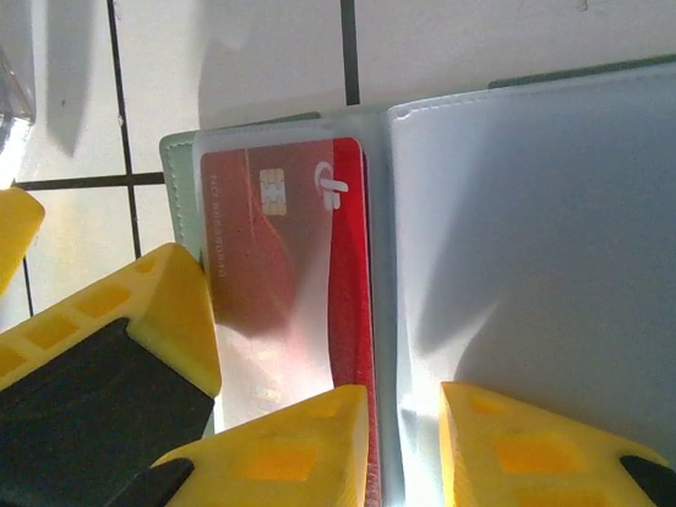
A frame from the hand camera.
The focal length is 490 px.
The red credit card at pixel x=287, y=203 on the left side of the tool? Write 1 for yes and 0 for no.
1
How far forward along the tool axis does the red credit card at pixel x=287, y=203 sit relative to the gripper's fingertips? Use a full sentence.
The along-axis distance from the fingertips to the red credit card at pixel x=287, y=203 works out to 3.5 centimetres.
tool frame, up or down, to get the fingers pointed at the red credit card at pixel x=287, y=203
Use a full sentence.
In the end effector's frame, the vertical direction toward the red credit card at pixel x=287, y=203 is up.
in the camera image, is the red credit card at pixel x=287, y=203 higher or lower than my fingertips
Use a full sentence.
In the camera image, the red credit card at pixel x=287, y=203 appears higher than the fingertips.
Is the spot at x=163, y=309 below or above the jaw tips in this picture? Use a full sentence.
In the picture, the spot at x=163, y=309 is above the jaw tips.
